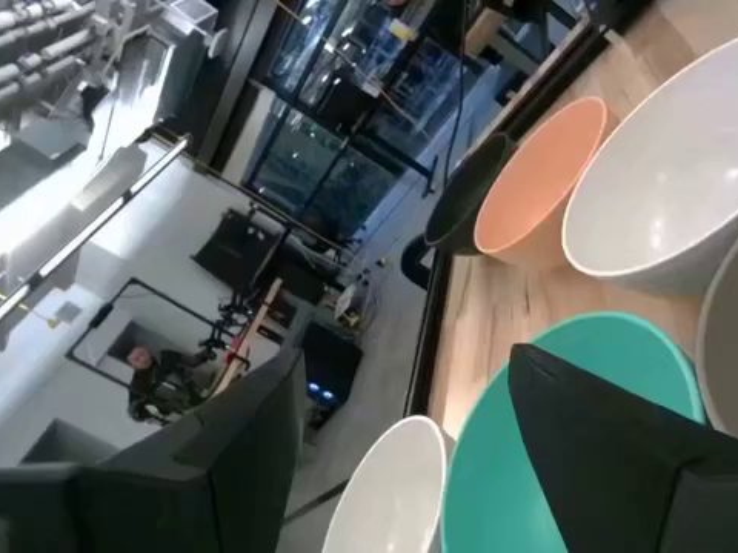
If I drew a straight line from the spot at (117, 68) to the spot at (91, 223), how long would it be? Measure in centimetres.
Roughly 112.5 centimetres in a straight line.
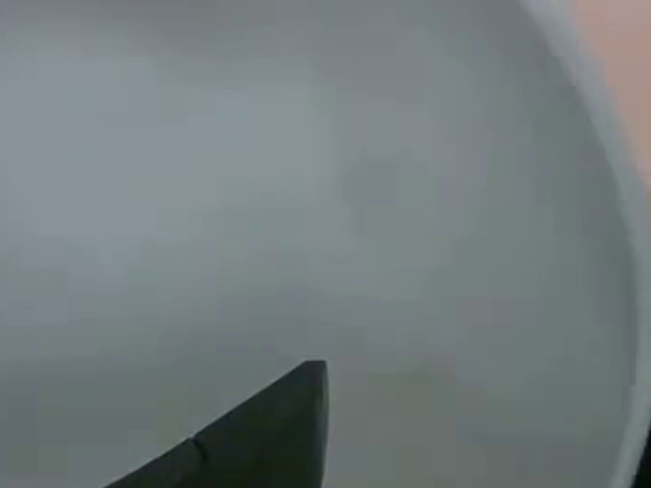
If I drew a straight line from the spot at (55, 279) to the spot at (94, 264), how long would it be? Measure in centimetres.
Roughly 0.9 centimetres in a straight line.
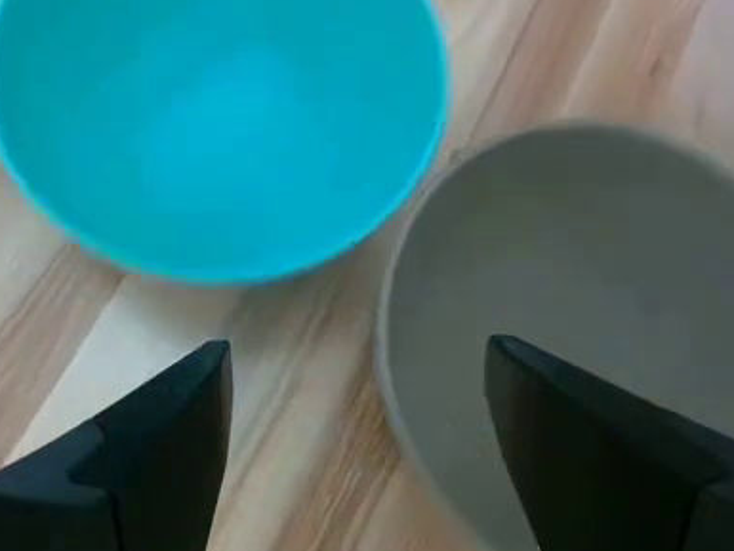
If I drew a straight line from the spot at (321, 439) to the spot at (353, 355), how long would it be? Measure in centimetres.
Roughly 3.6 centimetres in a straight line.
